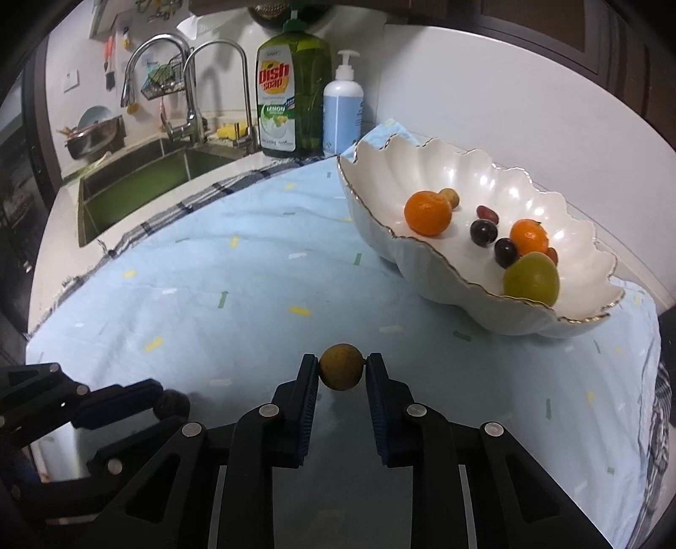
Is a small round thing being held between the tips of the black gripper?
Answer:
Yes, it is.
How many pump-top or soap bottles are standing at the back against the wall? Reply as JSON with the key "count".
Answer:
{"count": 2}
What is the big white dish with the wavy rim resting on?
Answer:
a light blue patterned cloth
The scalloped bowl at (431, 275) further away than the surface at (435, 150)? (Y/N)
Answer:
N
Find which of the surface at (178, 337) and the yellow-brown fruit at (341, 366) lies farther from the camera.
Answer:
The surface at (178, 337) sits farther back.
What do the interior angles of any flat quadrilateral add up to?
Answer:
The interior angles of a flat quadrilateral add up to 360 degrees.
Do you think the surface at (538, 446) or the surface at (507, 96) is closer to the camera?
Answer:
The surface at (538, 446) is the nearer one.
